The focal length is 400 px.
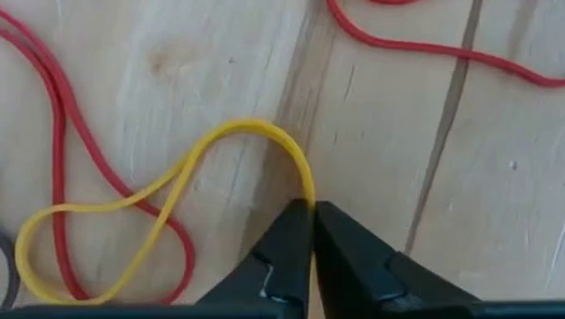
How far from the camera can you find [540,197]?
11.0cm

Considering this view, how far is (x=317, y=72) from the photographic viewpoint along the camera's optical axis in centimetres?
10.8

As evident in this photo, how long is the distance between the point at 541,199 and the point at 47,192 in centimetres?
13.4

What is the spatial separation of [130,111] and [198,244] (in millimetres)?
40

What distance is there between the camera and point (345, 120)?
0.357 ft

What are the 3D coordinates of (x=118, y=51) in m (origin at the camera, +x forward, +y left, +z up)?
(0.108, 0.044, 0.029)

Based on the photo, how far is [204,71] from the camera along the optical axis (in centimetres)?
10.8

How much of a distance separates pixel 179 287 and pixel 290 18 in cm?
7.8

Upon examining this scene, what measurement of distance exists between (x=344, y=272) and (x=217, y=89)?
0.193 feet

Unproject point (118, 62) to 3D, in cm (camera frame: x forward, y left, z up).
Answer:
(10.8, 4.4, 2.6)

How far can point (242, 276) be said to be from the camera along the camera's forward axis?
0.066 m

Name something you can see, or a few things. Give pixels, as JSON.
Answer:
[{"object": "yellow band", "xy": [153, 206]}]

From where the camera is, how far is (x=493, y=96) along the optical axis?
0.109m

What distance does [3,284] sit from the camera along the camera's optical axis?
109mm

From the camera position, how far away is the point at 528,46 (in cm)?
10.9
